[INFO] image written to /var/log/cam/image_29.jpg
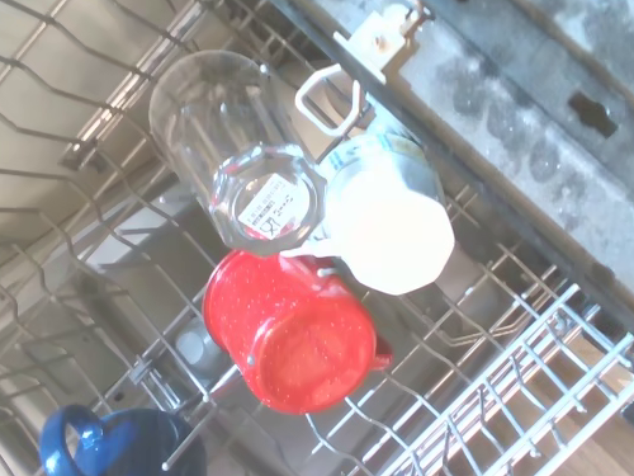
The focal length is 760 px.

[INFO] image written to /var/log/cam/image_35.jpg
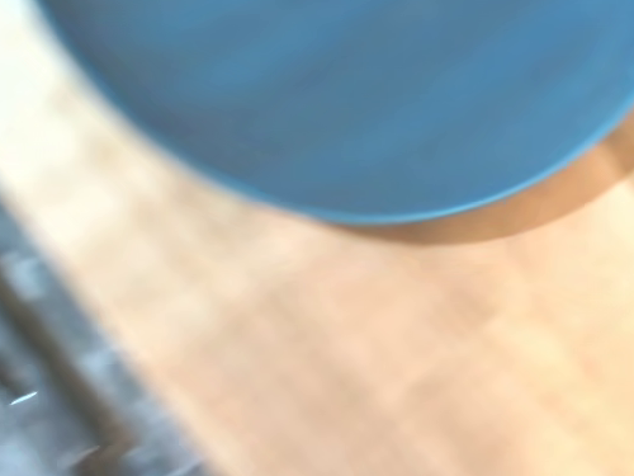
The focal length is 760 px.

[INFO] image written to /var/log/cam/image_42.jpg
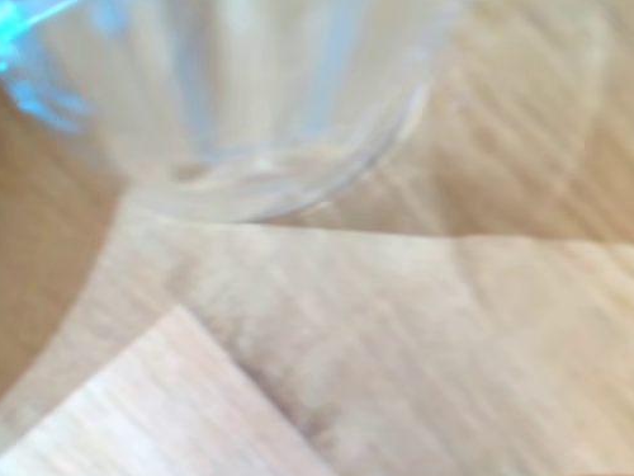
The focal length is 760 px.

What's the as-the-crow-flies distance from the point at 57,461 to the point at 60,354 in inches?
About 0.9 inches

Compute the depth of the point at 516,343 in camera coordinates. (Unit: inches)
About 7.2 inches

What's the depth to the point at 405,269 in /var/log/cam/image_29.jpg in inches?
About 15.8 inches

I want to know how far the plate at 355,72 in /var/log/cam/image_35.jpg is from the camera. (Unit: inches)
About 9.4 inches

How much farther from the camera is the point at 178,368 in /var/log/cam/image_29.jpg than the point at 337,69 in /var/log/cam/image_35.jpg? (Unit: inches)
12.5 inches

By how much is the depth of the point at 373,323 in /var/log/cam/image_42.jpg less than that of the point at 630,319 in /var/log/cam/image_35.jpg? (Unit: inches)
2.6 inches

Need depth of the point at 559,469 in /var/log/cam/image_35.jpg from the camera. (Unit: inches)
About 9.6 inches

